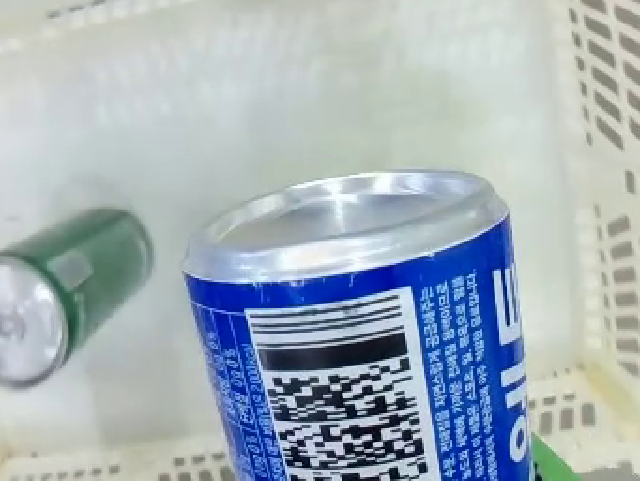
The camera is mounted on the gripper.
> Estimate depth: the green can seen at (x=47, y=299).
9.4 inches
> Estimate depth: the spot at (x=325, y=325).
3.7 inches
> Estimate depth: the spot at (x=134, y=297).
14.7 inches
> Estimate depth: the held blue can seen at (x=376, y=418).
3.8 inches
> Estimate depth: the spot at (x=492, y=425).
4.0 inches
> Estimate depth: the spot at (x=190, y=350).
14.9 inches
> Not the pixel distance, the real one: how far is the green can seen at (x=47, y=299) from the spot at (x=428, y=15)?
9.2 inches
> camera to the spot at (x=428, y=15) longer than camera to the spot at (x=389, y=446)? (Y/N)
Y
